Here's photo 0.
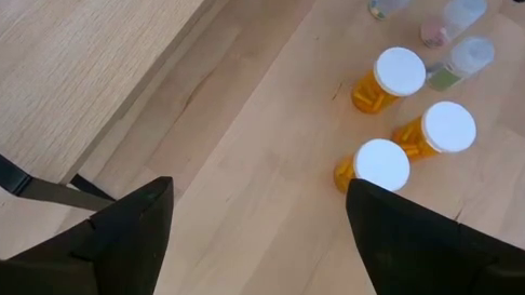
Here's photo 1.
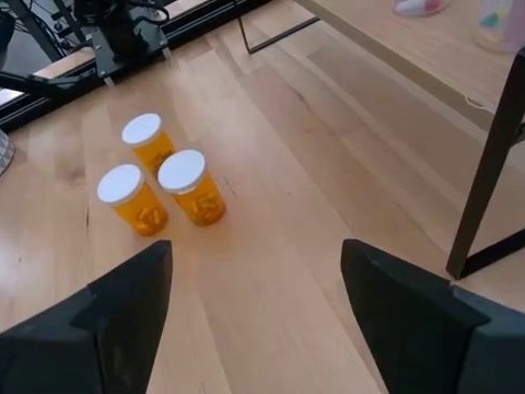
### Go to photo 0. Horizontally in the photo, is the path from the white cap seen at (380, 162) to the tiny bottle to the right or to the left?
right

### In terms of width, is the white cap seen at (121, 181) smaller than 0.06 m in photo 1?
yep

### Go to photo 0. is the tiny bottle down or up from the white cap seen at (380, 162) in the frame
up

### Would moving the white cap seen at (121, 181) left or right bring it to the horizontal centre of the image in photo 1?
right

